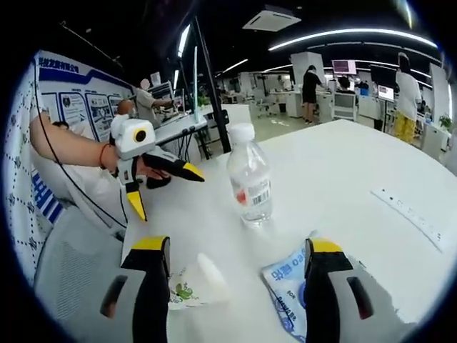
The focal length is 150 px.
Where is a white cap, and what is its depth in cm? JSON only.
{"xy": [241, 132], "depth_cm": 17.6}
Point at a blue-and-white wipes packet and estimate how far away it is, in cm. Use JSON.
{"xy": [284, 275], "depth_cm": 16.2}
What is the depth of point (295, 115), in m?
3.633
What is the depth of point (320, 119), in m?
2.935
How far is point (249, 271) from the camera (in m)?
0.190
